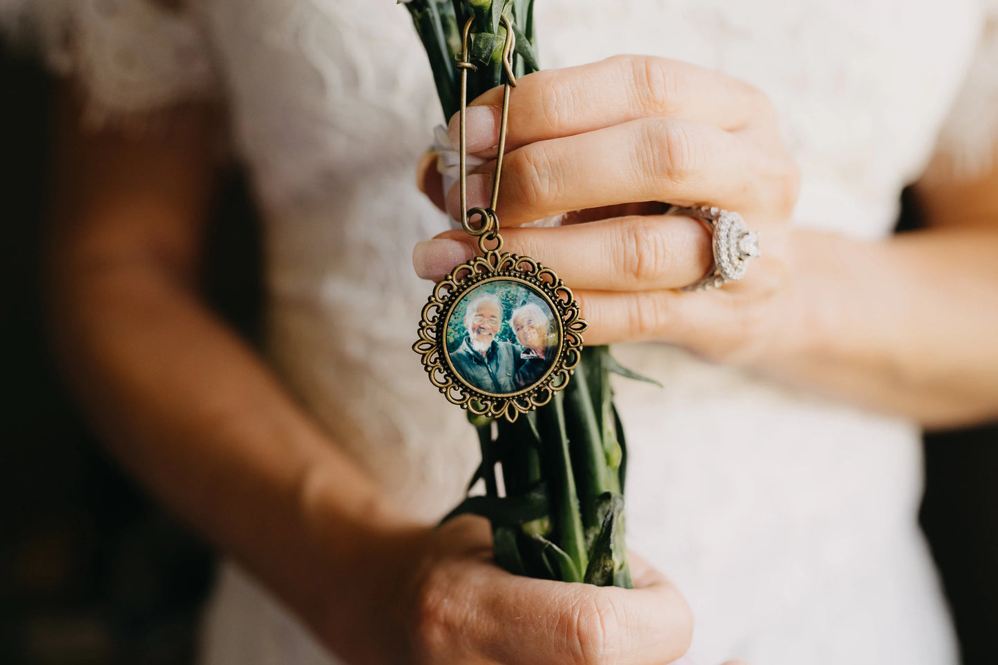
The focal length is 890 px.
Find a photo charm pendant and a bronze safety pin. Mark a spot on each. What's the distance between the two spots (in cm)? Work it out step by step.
Photo charm pendant: at (499, 304), depth ≈ 17.7 cm
Bronze safety pin: at (509, 84), depth ≈ 16.5 cm
Difference across the image ≈ 4.1 cm
Depth difference = 17.7 - 16.5 = 1.2 cm
Total distance = sqrt(difference across the image^2 + depth difference^2) = sqrt(4.1^2 + 1.2^2) = 4.3 cm
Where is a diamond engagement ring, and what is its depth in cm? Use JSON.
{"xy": [724, 244], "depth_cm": 18.2}
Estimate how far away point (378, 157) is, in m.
0.264
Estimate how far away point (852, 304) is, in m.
0.263
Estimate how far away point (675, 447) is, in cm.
27.3
